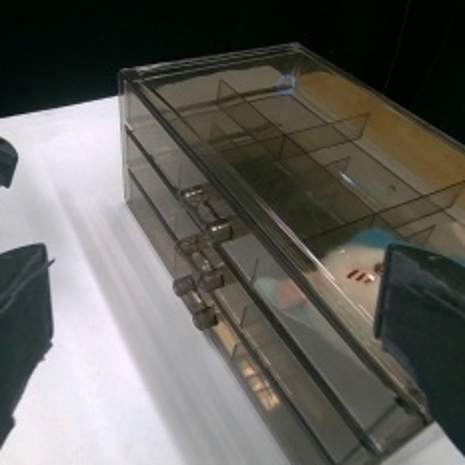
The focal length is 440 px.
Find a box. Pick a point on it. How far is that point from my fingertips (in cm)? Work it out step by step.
Where the fingertips would meet: pixel (212, 265), depth: about 11.2 cm
Box: pixel (279, 257), depth: about 16.6 cm
Forward = object depth - fingertip depth = 16.6 - 11.2 = 5.4 cm
Right of the fingertips: about 3.0 cm
Down from the fingertips: about 0.0 cm
Distance = sqrt(forward^2 + right^2 + down^2) = sqrt(5.4^2 + 3.0^2 + 0.0^2) = 6.2 cm
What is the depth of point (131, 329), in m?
0.258
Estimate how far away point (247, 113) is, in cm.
29.6
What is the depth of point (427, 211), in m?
0.232
